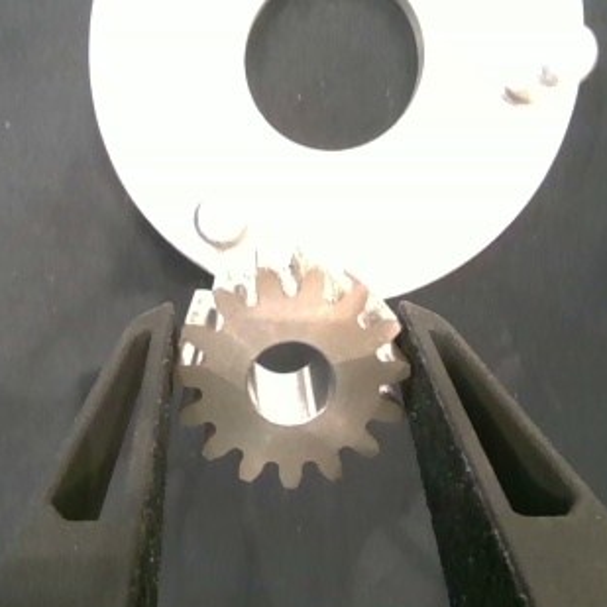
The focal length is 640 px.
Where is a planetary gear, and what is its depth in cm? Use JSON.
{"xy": [291, 386], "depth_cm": 12.3}
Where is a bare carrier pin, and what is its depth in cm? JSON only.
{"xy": [219, 222], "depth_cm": 18.2}
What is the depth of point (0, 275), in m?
0.198
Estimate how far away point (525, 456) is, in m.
0.087
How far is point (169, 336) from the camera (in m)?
0.108
